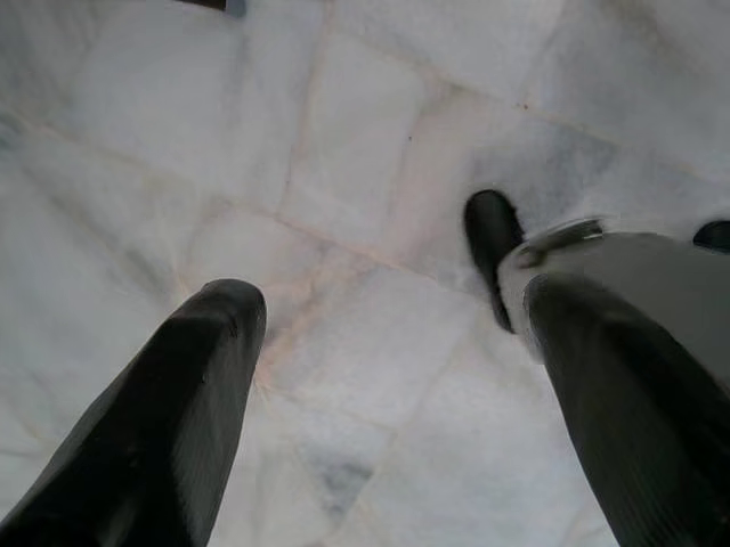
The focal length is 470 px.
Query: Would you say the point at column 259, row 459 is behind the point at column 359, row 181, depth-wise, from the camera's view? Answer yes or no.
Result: Yes.
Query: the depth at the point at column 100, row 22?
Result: 24.9 in.
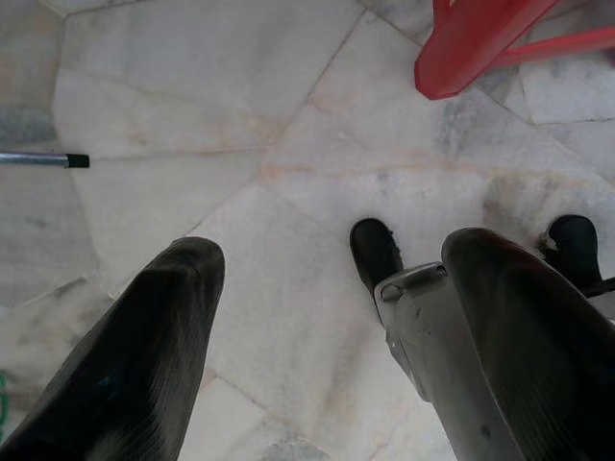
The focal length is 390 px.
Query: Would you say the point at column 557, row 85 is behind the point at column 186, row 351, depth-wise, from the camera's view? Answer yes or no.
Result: Yes.
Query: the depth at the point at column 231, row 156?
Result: 25.2 in.
